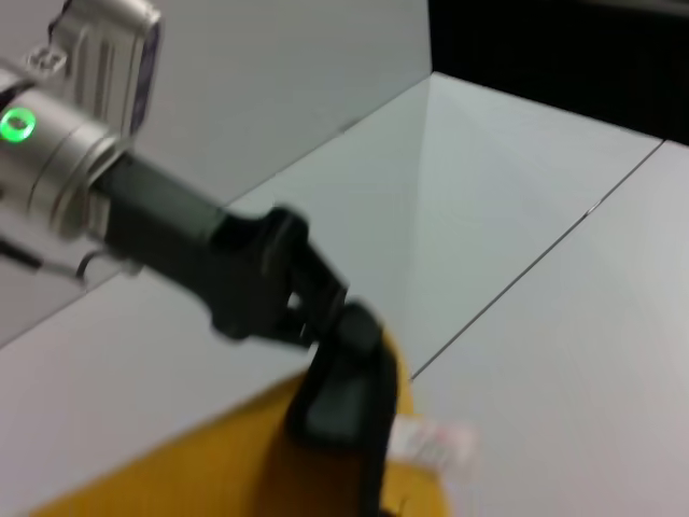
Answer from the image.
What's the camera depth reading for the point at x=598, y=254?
67.7 centimetres.
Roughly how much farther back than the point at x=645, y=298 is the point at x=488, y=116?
27.7 centimetres.
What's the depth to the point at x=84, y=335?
71.8 centimetres.
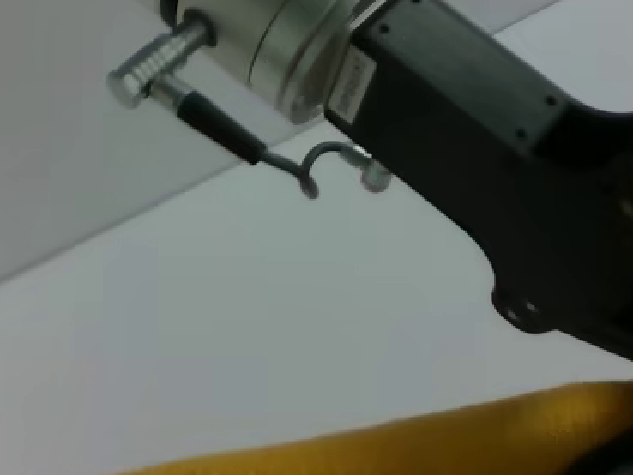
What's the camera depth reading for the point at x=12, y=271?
76.6 centimetres.
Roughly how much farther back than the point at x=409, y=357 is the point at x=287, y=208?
11.9 centimetres.
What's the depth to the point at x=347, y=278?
69.8 centimetres.
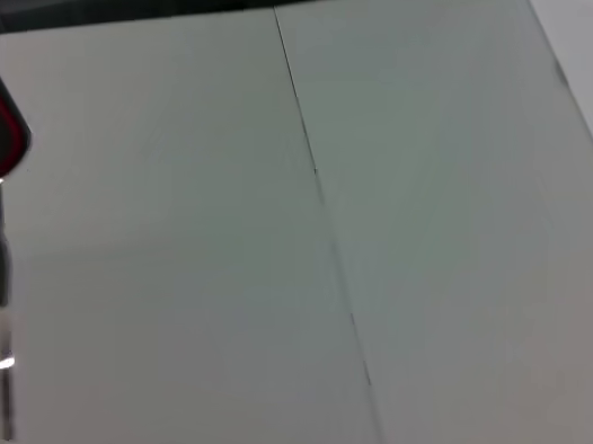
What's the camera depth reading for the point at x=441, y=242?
79.8 centimetres.
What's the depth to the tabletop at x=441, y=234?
80.1 centimetres.
